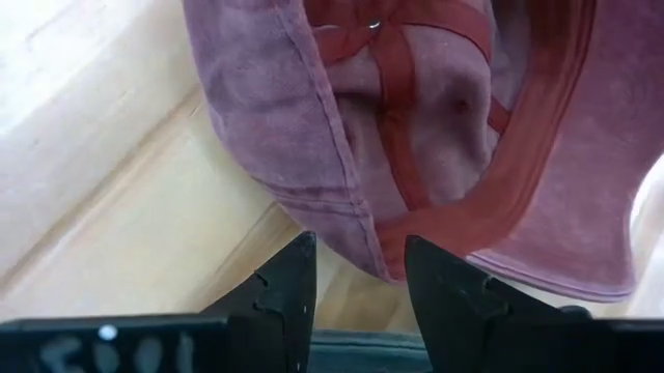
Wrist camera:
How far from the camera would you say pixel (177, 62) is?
15.1 cm from the camera.
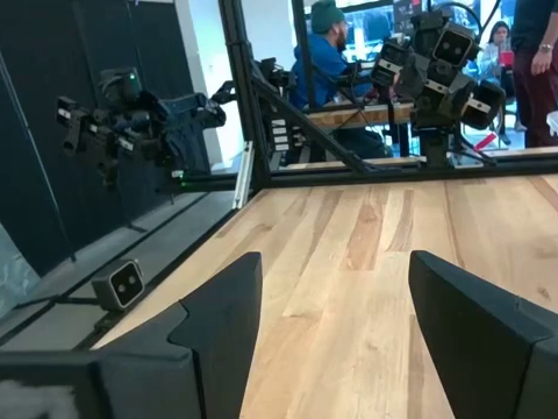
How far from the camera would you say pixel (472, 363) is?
7.2 cm from the camera.
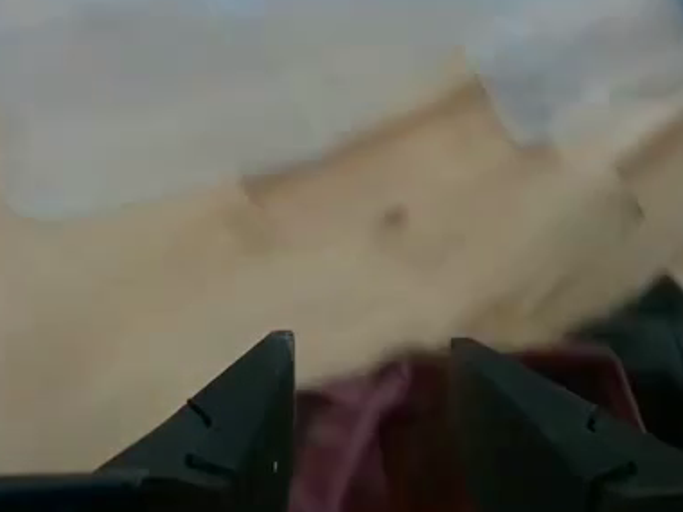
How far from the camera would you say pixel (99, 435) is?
21.3 cm from the camera.
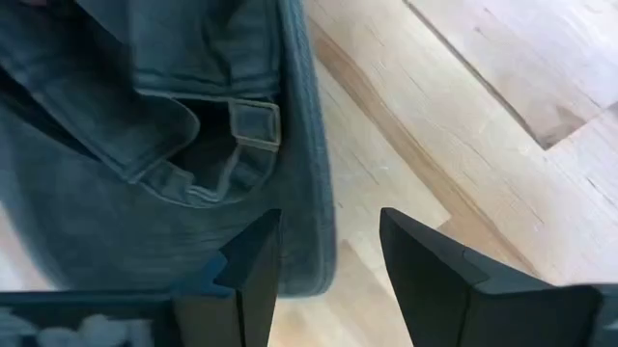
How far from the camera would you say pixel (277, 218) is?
9.9 cm from the camera.
